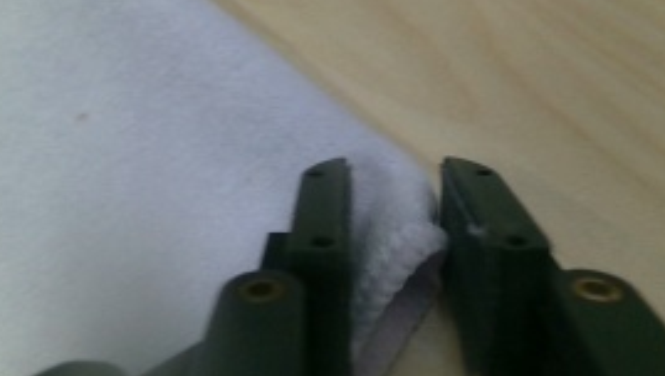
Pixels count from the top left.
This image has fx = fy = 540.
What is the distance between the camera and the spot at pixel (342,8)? 145 mm
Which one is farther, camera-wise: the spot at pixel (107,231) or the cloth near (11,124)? the cloth near (11,124)
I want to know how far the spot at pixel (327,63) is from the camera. 140 mm
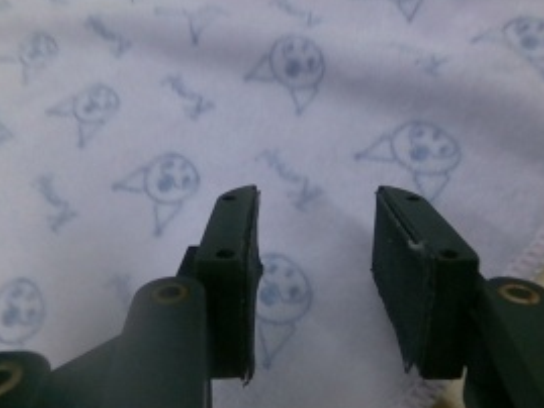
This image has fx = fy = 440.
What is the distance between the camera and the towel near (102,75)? 198 mm
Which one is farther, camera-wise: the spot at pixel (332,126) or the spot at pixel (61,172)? the spot at pixel (61,172)
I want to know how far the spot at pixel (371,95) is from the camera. 157 mm
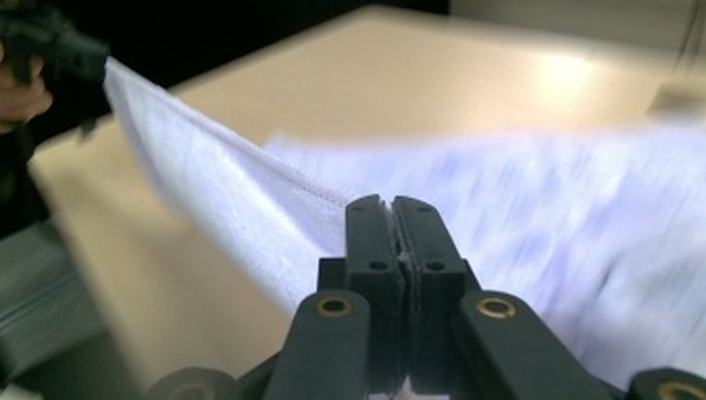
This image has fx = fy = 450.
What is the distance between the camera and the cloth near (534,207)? 357 mm
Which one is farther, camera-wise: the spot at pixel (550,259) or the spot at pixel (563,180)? the spot at pixel (563,180)
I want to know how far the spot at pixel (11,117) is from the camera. 394 mm
